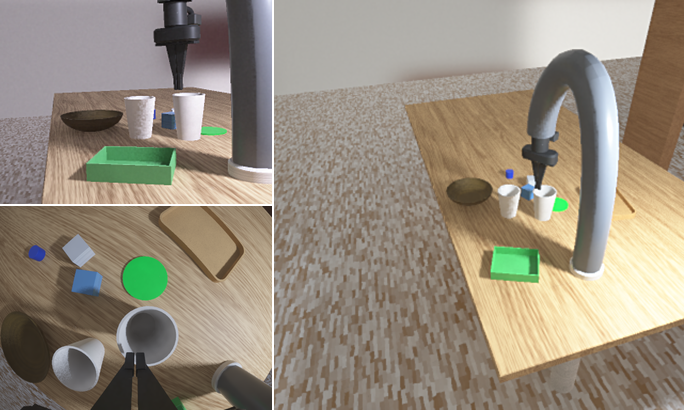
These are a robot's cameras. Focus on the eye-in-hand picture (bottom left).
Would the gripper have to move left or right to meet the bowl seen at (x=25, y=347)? My answer: left.
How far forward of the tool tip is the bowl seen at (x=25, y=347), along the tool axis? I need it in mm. Looks like 105 mm.
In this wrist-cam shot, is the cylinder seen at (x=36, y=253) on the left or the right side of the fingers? Left, judging by the image.
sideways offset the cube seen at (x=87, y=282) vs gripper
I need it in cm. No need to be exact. Something like 8 cm left.
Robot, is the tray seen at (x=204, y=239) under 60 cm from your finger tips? Yes.
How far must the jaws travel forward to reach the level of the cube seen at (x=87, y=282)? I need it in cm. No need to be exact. Roughly 8 cm.
